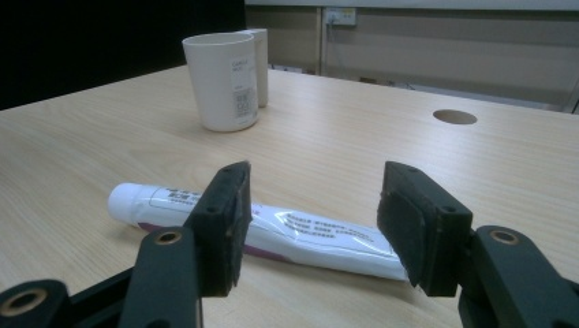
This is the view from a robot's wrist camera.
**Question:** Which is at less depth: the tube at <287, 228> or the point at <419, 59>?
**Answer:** tube at <287, 228>

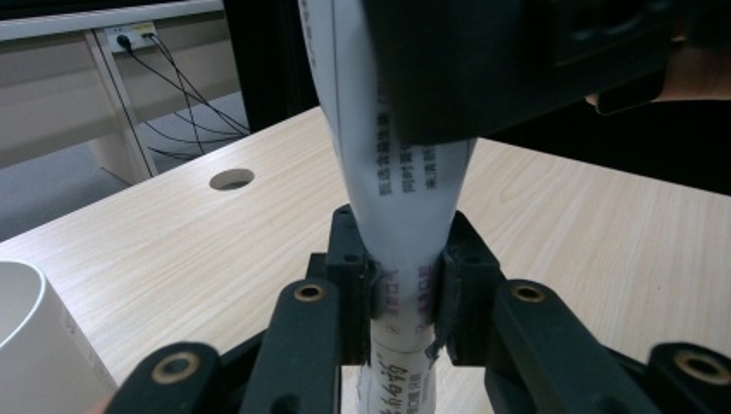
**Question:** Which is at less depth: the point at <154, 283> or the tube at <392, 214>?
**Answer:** tube at <392, 214>

